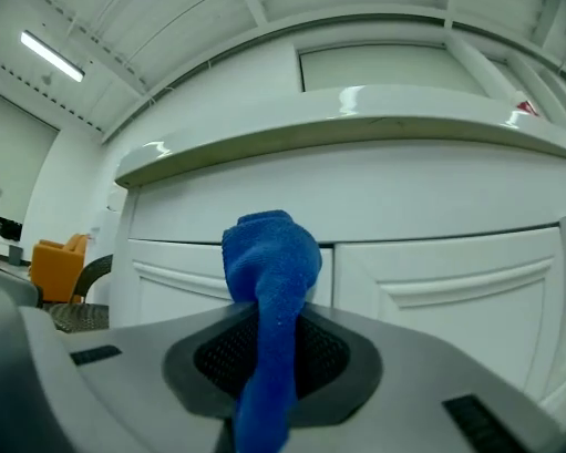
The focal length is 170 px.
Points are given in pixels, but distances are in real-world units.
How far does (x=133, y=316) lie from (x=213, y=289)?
6.42 inches

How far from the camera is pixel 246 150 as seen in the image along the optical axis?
0.162 m

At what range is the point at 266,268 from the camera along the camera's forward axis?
99 millimetres

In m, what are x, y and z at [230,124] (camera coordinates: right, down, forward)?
(-0.053, -0.105, 0.151)

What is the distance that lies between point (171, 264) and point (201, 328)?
0.142m

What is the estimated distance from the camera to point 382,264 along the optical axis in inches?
4.59

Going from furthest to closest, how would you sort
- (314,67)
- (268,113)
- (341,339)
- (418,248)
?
1. (314,67)
2. (268,113)
3. (418,248)
4. (341,339)

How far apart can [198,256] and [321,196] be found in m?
0.136

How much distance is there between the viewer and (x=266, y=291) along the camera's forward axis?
9.2cm

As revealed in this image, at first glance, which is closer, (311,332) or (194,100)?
(311,332)

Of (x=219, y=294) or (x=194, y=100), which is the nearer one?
(x=219, y=294)

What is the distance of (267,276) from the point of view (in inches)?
3.80

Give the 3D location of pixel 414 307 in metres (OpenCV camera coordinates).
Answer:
(0.102, 0.063, 0.104)

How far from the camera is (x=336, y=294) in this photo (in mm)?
122

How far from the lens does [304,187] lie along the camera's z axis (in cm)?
14.7

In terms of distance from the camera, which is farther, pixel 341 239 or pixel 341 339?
pixel 341 239

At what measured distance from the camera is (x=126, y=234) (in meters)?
0.212

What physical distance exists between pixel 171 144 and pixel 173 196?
6.8cm

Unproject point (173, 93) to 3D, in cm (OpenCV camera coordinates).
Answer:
(-140.6, -171.6, 154.4)

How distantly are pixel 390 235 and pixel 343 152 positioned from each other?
8.4 cm

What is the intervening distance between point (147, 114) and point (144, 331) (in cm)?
295.6

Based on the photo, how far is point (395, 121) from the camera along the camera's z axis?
11.5 cm

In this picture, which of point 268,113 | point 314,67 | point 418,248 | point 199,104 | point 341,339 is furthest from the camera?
point 199,104
